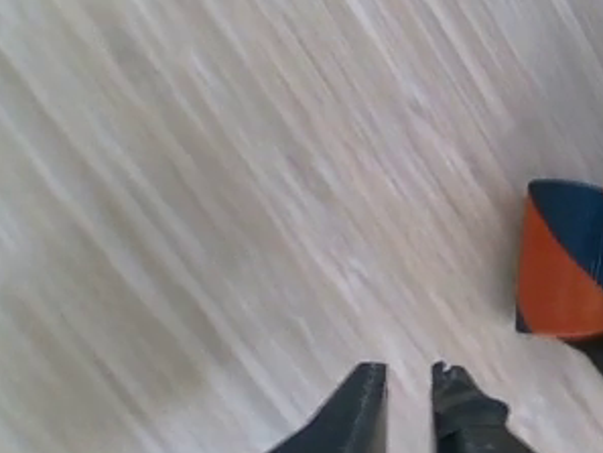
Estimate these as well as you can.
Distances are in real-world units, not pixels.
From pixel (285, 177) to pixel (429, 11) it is 0.068 metres.
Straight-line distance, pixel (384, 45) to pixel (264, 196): 0.057 metres.
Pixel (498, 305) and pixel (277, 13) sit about 0.109 metres from each other.
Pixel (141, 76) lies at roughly 0.215 metres from the camera.
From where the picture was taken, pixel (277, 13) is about 0.226 metres away.
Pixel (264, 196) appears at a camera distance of 0.224 metres.
